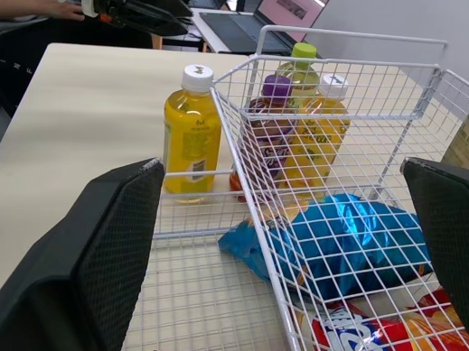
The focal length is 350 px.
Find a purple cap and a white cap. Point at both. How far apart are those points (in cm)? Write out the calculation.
Purple cap: pixel (276, 89), depth: about 30.6 cm
White cap: pixel (198, 76), depth: about 32.0 cm
Gap across the image: about 7.2 cm
Depth gap = 32.0 - 30.6 = 1.4 cm
Straight-line distance = sqrt(gap across the image^2 + depth gap^2) = sqrt(7.2^2 + 1.4^2) = 7.3 cm
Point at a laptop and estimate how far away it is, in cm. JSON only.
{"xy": [295, 1], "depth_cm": 116.3}
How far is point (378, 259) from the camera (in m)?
0.254
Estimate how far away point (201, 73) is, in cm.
32.6
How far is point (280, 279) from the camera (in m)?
0.144
